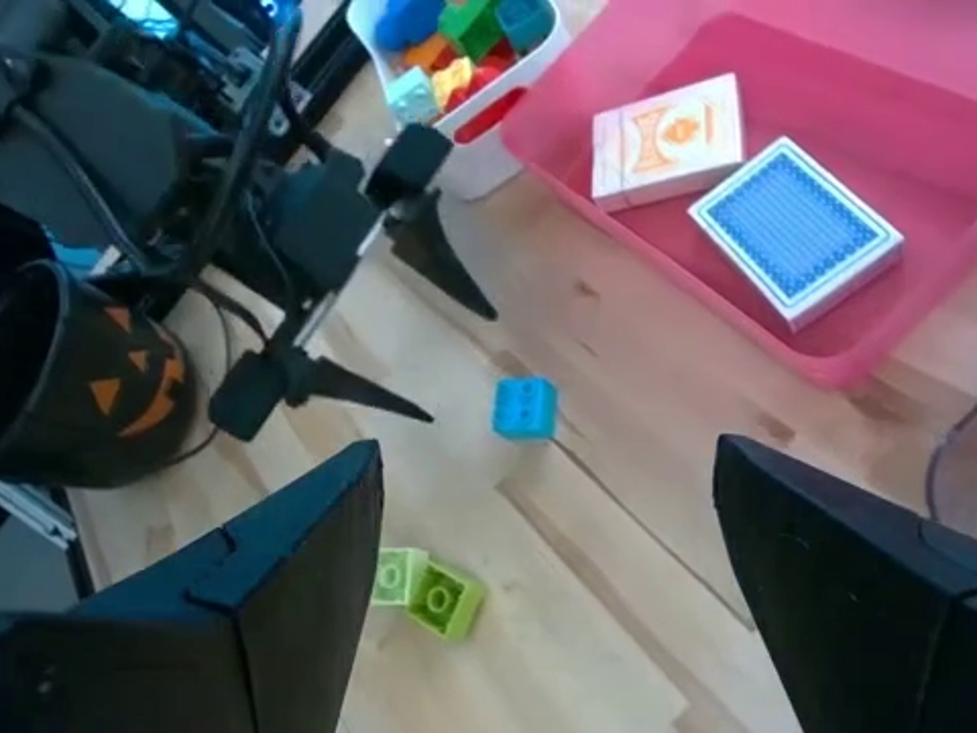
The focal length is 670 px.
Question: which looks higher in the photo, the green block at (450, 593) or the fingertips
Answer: the fingertips

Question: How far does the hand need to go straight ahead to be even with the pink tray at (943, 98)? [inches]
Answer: 11.1 inches

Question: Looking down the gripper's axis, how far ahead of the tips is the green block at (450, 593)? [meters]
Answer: 0.206 meters

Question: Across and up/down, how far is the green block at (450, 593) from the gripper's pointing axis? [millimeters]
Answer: left: 38 millimeters, then down: 197 millimeters

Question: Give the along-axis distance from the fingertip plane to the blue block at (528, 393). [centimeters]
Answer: 26.3 centimeters

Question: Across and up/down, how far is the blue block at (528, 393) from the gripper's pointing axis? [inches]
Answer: right: 0.2 inches, then down: 3.9 inches

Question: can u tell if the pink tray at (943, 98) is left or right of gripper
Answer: right

